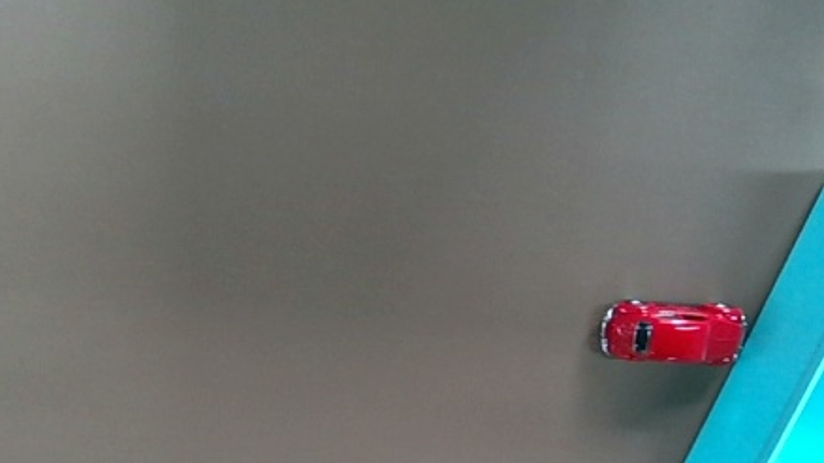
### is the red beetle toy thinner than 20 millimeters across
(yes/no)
no

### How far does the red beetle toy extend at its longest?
102 millimeters

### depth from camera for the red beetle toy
535 millimeters

